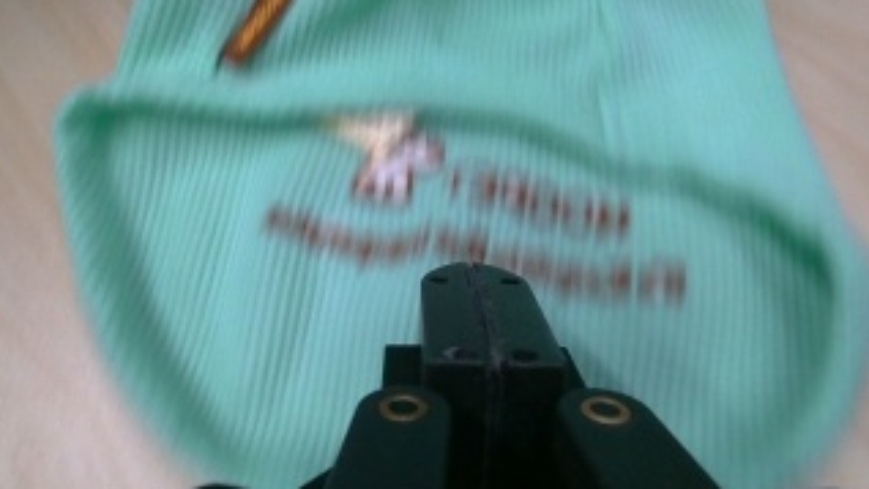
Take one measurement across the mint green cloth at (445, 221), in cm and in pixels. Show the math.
Real span ~ 18.8 cm
Edges: (66, 221), (843, 221)
Apparent span = 843 - 66 = 777 px
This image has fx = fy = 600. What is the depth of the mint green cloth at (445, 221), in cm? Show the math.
Distance = focal length * real span / apparent span = 600 * 18.8 / 777 = 14.5 cm
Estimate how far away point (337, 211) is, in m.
0.146
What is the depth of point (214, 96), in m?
0.161
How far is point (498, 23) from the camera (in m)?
0.168
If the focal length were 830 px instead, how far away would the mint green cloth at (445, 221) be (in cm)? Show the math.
Distance = focal length * real span / apparent span = 830 * 18.8 / 777 = 20.1 cm
